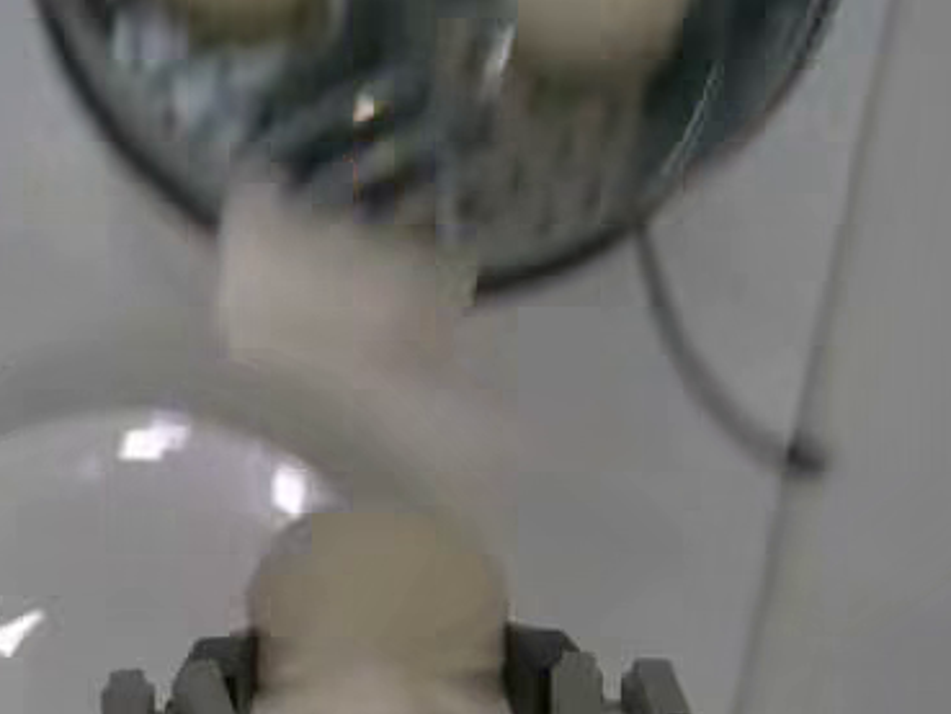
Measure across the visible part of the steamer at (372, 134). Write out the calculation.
Real size ≈ 23.1 cm
Opposite edges: (104, 134), (753, 134)
Apparent size = 753 - 104 = 649 px
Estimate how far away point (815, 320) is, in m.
0.528
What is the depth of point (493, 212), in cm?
34.2
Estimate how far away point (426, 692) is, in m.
0.211
